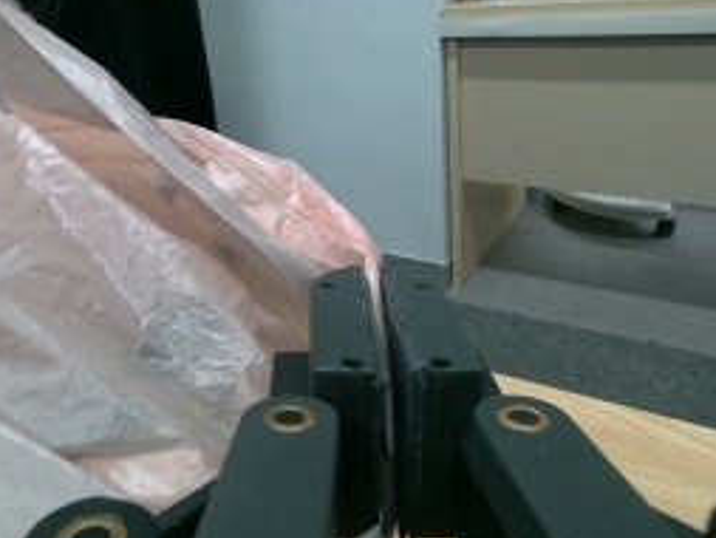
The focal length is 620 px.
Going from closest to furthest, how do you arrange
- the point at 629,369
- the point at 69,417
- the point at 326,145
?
the point at 69,417
the point at 629,369
the point at 326,145

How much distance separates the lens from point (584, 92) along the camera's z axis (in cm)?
136.3

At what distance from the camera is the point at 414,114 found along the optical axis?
1.565 meters

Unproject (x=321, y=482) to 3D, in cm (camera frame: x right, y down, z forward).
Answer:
(-0.4, 2.1, 6.0)

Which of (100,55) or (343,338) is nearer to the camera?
(343,338)

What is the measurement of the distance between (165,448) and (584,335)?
151.5 cm

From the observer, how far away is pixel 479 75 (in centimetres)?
146.4

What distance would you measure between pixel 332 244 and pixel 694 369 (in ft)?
4.782

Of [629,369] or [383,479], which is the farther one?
[629,369]

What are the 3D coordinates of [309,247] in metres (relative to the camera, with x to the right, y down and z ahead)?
(-0.011, -0.005, 0.135)

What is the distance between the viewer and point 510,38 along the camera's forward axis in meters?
1.388

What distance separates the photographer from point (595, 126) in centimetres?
138.8

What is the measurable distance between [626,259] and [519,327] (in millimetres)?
462

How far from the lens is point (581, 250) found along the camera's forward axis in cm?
187.0

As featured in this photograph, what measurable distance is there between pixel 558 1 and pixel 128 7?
3.251 ft

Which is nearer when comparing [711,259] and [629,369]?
[629,369]

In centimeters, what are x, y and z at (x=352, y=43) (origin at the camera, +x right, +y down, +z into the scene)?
(-1.7, -56.5, 155.6)

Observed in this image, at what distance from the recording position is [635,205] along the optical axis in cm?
188.1

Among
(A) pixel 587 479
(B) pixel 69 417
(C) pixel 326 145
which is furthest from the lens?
(C) pixel 326 145

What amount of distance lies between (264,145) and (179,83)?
1.140 ft

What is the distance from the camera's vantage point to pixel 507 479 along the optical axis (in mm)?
63

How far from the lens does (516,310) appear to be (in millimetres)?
1639

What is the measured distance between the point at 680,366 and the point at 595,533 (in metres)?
1.509
